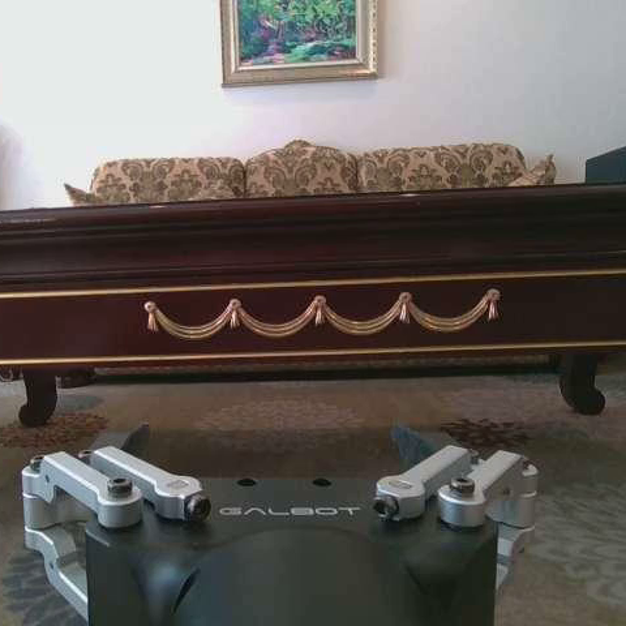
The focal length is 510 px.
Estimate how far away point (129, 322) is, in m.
0.68
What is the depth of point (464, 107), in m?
2.57
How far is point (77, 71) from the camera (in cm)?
266.9
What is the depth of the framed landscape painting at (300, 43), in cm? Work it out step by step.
True span ≈ 77.7 cm
Opposite edges: (222, 43), (376, 43)
Span in pixels = 376 − 222 = 154 px
Depth = focal length × true span ÷ span in pixels = 510 × 77.7 ÷ 154 = 257.3 cm
